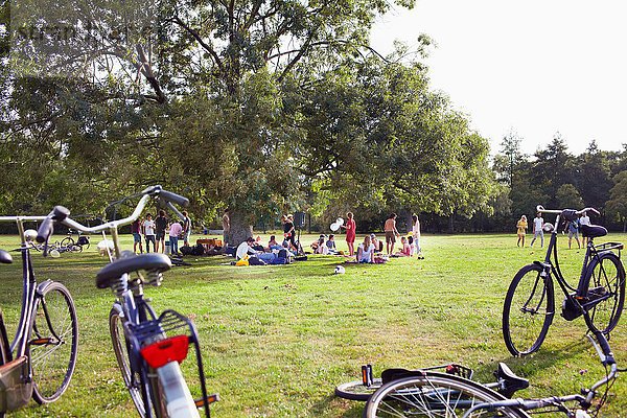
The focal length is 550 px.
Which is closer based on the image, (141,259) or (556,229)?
(141,259)

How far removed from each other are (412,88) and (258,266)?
9.67 metres

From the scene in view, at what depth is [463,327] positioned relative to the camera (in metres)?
6.54

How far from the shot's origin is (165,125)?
58.0ft

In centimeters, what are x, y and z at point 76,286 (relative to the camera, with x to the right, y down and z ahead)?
(-509, 167, 1186)

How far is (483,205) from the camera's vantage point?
4497 centimetres

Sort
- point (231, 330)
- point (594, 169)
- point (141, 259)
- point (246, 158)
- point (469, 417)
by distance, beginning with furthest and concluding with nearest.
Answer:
point (594, 169) → point (246, 158) → point (231, 330) → point (469, 417) → point (141, 259)

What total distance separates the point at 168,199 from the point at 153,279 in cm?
46

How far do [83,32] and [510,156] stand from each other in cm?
6669

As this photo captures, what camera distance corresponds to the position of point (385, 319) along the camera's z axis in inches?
286

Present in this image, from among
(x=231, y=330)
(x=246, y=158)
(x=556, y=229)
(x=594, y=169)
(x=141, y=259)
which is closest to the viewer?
(x=141, y=259)

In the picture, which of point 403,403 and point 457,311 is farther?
point 457,311

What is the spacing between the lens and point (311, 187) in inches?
945

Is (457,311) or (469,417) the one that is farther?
(457,311)

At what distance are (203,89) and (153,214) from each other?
1295cm

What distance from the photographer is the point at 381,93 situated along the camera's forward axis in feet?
67.7

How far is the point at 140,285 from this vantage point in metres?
2.62

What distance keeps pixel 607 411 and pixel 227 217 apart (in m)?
19.7

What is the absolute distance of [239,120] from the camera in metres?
17.6

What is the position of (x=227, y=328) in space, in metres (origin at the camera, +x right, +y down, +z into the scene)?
(-1.07, 1.48, 6.84)

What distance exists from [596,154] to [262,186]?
203 feet

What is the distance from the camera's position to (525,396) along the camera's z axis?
4.07 m

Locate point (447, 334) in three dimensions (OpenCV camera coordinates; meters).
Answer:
(1.51, 1.41, 6.18)
